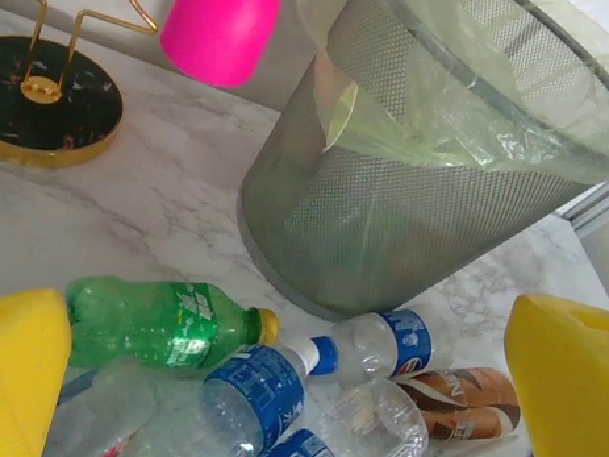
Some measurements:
<question>If you push the brown-labelled bottle near [455, 387] sideways from its right side, as seen from the camera, does it move toward the gripper or away from the gripper?</question>
<answer>toward the gripper</answer>
<question>Should a centred tool travel away from or towards the right side of the frame to grab the brown-labelled bottle near [455, 387]?</question>
<answer>towards</answer>
